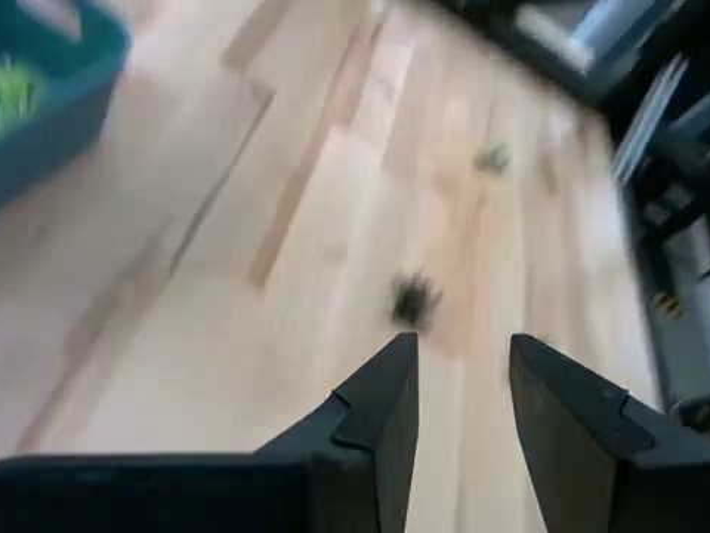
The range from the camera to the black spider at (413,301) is 30.4 cm.
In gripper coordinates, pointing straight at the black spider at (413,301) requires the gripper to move down.
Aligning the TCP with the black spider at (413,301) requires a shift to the left.
